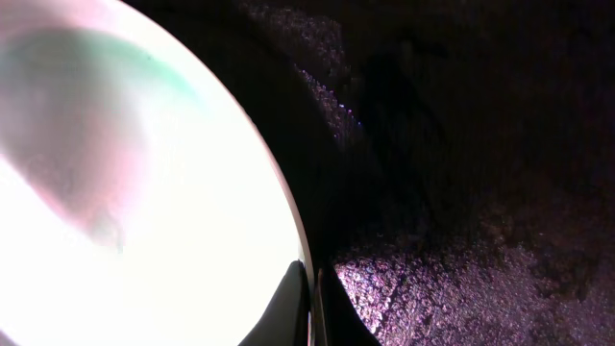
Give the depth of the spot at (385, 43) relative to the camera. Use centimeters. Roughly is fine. Estimated at 9 cm.
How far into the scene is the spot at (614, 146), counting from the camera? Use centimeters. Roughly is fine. It's about 8 cm away.
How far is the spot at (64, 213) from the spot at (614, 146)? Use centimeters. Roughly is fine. ~19 cm
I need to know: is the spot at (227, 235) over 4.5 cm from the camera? yes
